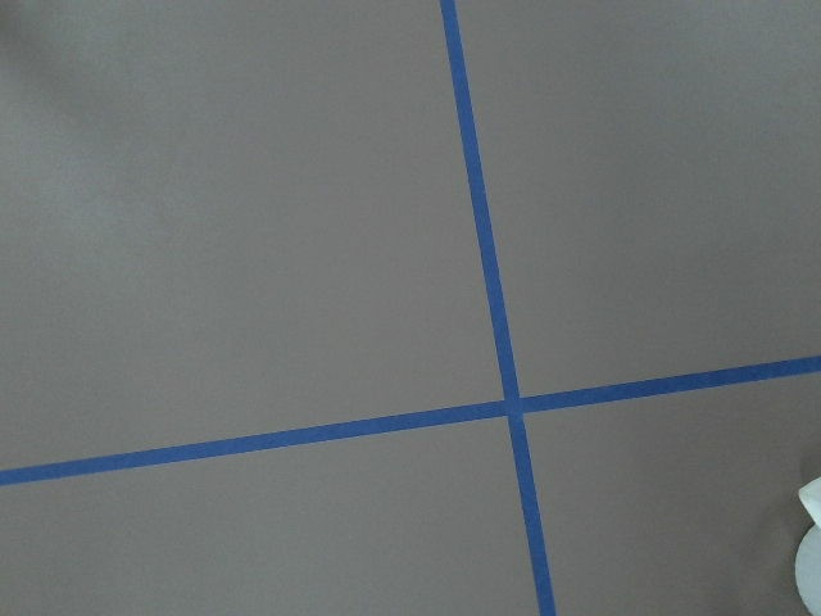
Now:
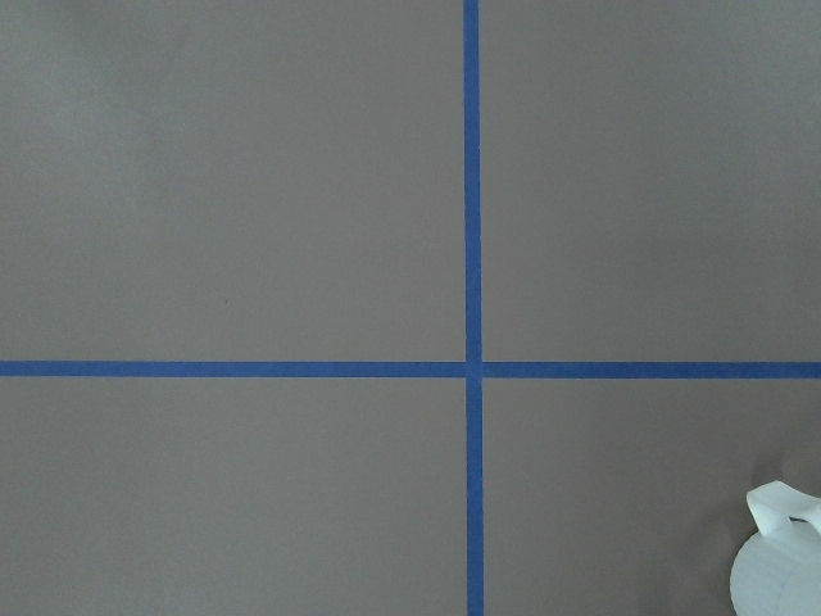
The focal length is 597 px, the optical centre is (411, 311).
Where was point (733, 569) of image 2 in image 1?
[796, 564]
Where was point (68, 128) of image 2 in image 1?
[86, 229]
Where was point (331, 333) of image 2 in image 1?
[370, 390]
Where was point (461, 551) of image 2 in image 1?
[528, 586]
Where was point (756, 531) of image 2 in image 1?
[812, 525]
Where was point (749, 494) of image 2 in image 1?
[801, 491]
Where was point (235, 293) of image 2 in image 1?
[271, 365]
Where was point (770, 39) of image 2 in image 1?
[750, 44]
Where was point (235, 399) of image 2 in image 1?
[286, 469]
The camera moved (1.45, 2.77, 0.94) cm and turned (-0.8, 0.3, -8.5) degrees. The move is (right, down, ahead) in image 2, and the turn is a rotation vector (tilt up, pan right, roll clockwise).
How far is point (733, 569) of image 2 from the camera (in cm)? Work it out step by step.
Match in image 1: (796, 564)
Lens distortion: small
With the camera's turn undone = (796, 564) rotated by (0.8, -0.3, 8.5) degrees = (749, 607)
Disparity in y = 607 - 569 = 38 px
Pixels from centre = 607 - 311 = 296 px
Depth = (focal length × move down - pixels from centre × move ahead) / disparity = (597 × 2.77 - 296 × 0.94) / 38 = (1653.69 - 278.24) / 38 = 1375.45 / 38 = 36.2 cm
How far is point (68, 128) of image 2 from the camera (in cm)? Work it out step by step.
Match in image 1: (86, 229)
Lens distortion: small
With the camera's turn undone = (86, 229) rotated by (0.8, -0.3, 8.5) degrees = (98, 173)
Disparity in y = 173 - 128 = 45 px
Pixels from centre = 173 - 311 = -138 px
Depth = (focal length × move down - pixels from centre × move ahead) / disparity = (597 × 2.77 - (-138) × 0.94) / 45 = (1653.69 - (-129.72)) / 45 = 1783.41 / 45 = 39.6 cm
